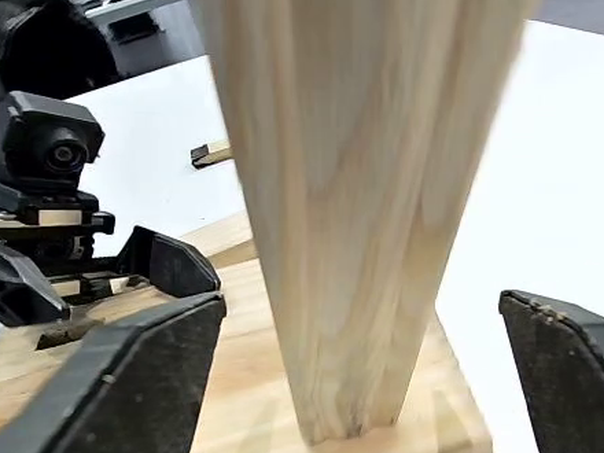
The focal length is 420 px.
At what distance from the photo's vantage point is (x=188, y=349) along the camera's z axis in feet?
0.276

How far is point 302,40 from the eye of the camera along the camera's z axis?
0.063 m

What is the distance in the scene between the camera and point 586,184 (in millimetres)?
258

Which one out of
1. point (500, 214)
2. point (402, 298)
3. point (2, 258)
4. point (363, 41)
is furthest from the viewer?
point (500, 214)

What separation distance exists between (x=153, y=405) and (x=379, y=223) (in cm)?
5.3

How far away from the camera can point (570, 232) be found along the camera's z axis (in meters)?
0.230

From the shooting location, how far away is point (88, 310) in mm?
256

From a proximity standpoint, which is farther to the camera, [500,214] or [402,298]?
[500,214]

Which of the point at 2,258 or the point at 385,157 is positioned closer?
the point at 385,157

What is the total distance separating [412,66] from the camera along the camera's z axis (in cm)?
6.4

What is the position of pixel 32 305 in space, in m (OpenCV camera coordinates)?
(-0.108, 0.032, 0.176)

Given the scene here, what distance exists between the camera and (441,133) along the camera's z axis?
0.071m

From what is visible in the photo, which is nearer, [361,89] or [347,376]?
[361,89]

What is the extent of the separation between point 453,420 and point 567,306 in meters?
0.088

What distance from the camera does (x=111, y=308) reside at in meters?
0.254

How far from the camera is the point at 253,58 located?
65 mm

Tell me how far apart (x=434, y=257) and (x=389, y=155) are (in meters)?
0.029

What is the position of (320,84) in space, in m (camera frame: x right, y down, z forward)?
(0.003, -0.021, 0.067)

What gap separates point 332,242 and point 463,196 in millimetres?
27

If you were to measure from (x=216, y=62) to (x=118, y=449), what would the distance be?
0.059 meters

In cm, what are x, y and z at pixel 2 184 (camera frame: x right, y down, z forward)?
(-15.4, -2.0, 23.7)

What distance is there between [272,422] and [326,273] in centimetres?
10.4

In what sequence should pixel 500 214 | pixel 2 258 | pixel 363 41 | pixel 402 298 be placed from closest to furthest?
pixel 363 41 < pixel 402 298 < pixel 2 258 < pixel 500 214
